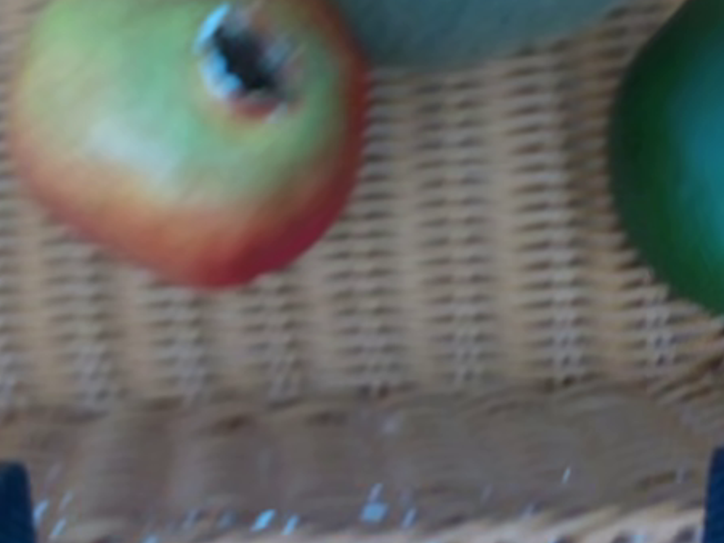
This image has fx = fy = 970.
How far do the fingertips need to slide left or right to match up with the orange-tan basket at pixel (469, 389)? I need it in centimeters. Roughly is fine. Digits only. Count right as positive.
+3
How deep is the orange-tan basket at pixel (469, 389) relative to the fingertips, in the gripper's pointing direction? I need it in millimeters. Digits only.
127
